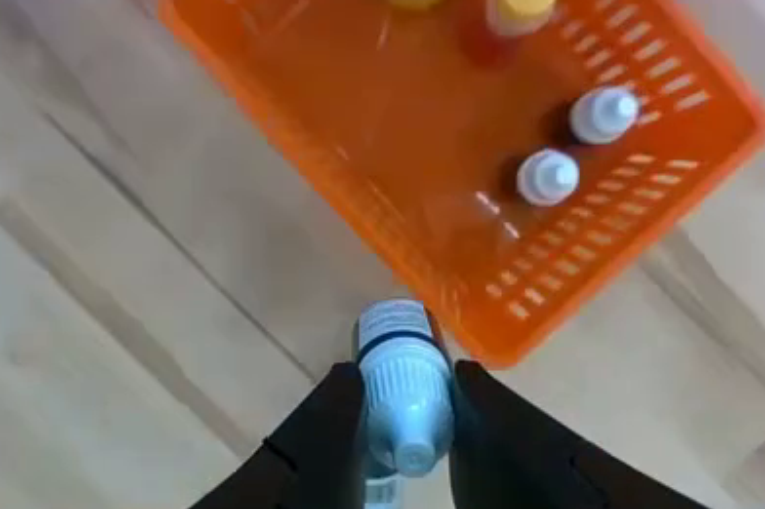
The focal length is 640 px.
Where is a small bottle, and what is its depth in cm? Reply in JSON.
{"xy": [549, 168], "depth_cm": 20.1}
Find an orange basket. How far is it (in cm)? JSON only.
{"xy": [402, 125], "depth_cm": 24.1}
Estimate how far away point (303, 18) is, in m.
0.235
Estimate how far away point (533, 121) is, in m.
0.240
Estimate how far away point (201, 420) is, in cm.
25.6
